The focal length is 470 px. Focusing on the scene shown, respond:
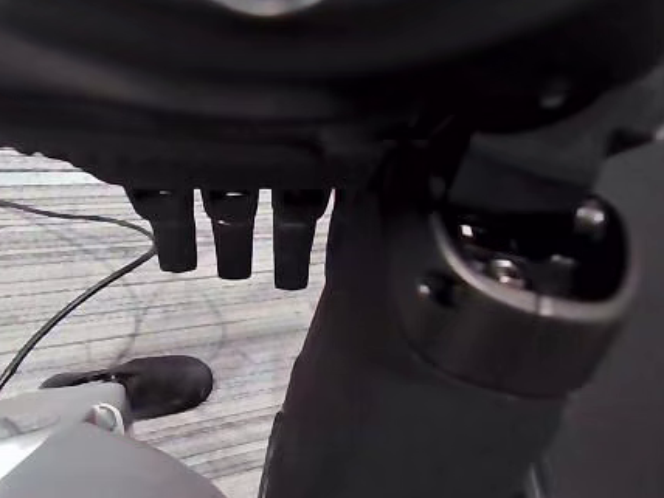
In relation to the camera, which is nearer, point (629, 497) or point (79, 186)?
point (629, 497)

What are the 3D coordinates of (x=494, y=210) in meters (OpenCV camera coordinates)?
(0.018, -0.004, 0.054)

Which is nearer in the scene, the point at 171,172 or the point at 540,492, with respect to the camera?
the point at 171,172

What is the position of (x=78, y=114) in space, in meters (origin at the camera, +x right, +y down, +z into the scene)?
(-0.028, -0.015, 0.049)

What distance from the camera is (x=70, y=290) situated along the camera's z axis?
19.82 inches

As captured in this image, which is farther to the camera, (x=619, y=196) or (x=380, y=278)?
(x=619, y=196)

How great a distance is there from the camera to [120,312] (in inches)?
20.90

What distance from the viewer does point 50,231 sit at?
1.674 feet

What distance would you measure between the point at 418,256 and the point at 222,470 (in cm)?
58.0

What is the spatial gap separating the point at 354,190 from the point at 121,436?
0.174 m

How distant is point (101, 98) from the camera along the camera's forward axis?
47 millimetres

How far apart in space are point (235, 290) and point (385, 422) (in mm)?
557

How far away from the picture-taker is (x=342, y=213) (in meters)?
0.068

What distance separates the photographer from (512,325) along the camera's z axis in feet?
0.169

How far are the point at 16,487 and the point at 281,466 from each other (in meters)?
0.092

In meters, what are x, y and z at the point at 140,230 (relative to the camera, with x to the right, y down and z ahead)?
(-0.236, -0.023, 0.556)

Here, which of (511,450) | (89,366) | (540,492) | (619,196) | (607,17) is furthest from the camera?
(89,366)

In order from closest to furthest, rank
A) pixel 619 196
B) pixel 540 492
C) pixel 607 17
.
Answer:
pixel 607 17 < pixel 619 196 < pixel 540 492

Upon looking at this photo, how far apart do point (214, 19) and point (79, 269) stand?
1.805 ft

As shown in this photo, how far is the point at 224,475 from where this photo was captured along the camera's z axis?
1.789ft

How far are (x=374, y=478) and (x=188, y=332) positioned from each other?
531mm

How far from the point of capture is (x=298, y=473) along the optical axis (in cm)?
8.0

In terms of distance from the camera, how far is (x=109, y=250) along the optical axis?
534 mm
